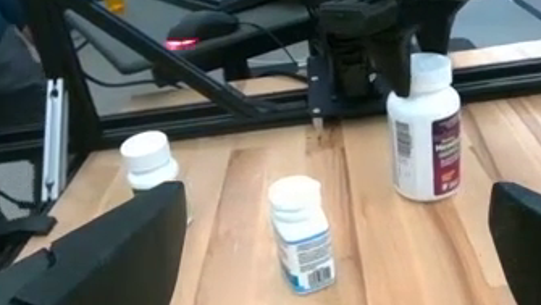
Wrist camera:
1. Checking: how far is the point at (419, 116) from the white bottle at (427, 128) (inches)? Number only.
0.5
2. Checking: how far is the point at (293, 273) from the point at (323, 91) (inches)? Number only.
13.1
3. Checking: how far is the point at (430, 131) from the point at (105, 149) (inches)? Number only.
17.4
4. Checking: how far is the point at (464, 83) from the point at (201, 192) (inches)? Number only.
14.9
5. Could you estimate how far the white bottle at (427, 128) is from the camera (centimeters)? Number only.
45.0
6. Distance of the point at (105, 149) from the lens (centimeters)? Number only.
70.9
